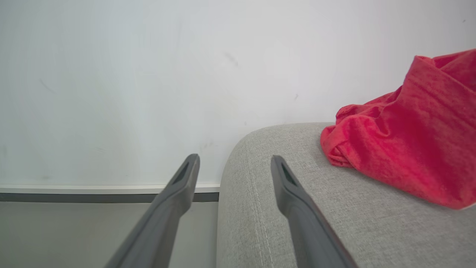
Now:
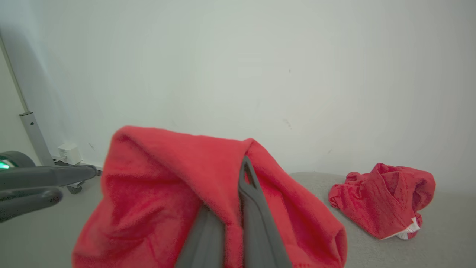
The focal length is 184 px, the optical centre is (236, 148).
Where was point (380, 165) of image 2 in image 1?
[419, 62]
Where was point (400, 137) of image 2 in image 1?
[376, 68]
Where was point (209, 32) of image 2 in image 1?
out of view
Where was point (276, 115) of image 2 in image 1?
[212, 46]
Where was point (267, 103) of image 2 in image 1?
[194, 25]
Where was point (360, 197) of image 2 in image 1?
[388, 134]
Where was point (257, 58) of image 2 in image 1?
out of view
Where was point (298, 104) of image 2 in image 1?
[242, 23]
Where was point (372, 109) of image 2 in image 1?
[344, 28]
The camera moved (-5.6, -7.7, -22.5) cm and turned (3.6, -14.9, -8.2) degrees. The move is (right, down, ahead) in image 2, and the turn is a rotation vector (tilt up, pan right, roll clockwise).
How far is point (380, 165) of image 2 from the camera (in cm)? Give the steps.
In image 1: (419, 62)
Lens distortion: too large to triangulate
Depth by eye: about 34.1 cm
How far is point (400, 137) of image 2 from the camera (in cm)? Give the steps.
In image 1: (376, 68)
Lens distortion: too large to triangulate
Depth by eye: about 55.8 cm
